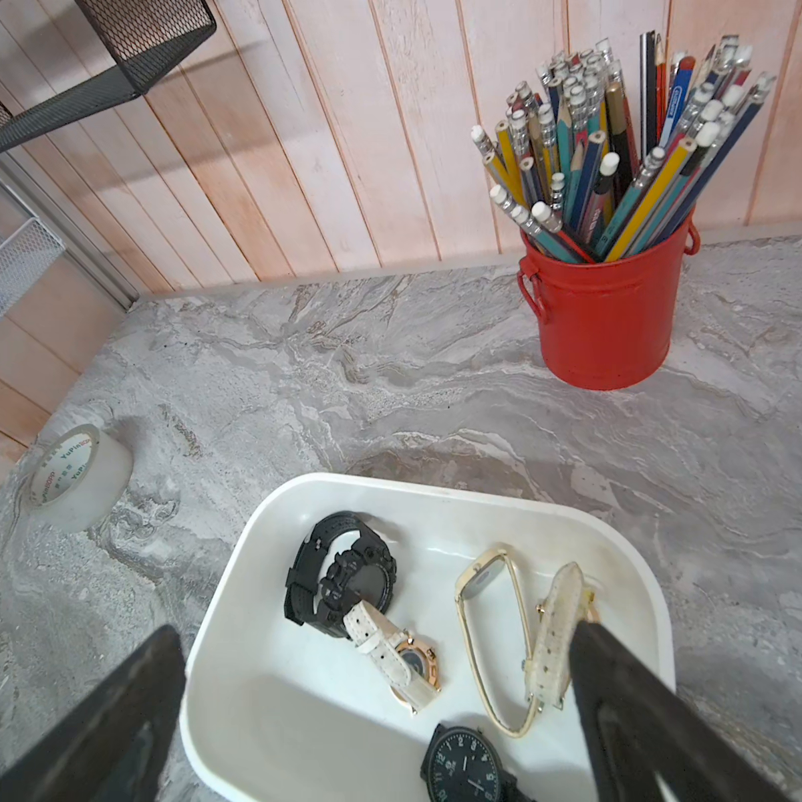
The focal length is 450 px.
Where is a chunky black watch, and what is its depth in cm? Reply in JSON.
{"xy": [361, 572], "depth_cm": 28.3}
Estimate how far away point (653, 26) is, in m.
0.318
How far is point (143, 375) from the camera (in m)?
0.613
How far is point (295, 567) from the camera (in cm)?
32.5
